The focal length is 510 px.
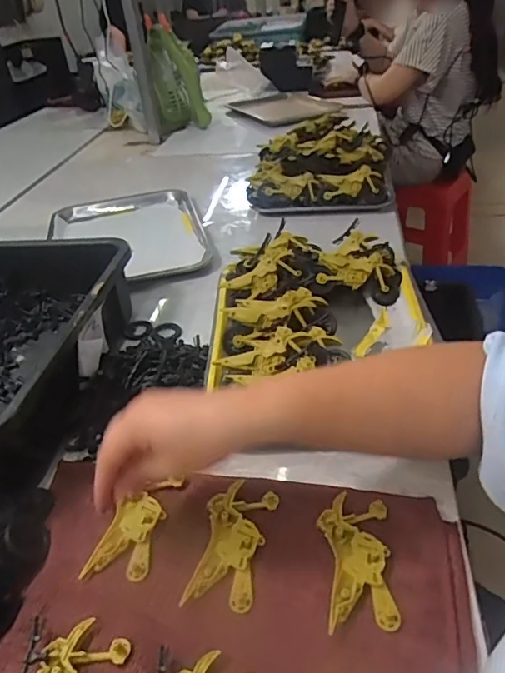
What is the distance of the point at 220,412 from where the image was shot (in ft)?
1.13

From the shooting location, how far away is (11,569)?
384mm

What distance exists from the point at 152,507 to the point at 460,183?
192.2 cm

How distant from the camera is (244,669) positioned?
32.8 cm

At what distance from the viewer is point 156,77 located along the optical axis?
4.626 feet

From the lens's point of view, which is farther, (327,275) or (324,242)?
(324,242)

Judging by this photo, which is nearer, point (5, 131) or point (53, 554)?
point (53, 554)

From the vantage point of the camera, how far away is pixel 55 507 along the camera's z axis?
1.446 ft

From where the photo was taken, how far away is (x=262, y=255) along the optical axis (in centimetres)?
67.7

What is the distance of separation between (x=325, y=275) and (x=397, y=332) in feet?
0.40

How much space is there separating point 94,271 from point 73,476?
1.134 feet

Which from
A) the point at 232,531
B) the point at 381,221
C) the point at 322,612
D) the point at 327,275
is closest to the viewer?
the point at 322,612

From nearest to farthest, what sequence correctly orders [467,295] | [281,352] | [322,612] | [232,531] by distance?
[322,612] < [232,531] < [281,352] < [467,295]

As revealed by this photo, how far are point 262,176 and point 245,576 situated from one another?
0.76m

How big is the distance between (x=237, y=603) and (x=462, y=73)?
1.67 metres

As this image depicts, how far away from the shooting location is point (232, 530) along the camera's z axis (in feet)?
1.31

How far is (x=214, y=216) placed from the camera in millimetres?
954

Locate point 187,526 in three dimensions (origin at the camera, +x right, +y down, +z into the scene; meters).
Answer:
(-0.053, 0.154, 0.410)

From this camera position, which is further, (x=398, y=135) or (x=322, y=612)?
(x=398, y=135)

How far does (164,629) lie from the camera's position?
35.0 cm

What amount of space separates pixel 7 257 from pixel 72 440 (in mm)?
342

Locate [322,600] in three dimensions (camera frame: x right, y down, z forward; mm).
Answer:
(50, 187, 359)

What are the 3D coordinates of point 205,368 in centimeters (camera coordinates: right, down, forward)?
(-5.2, 3.6, 56.6)
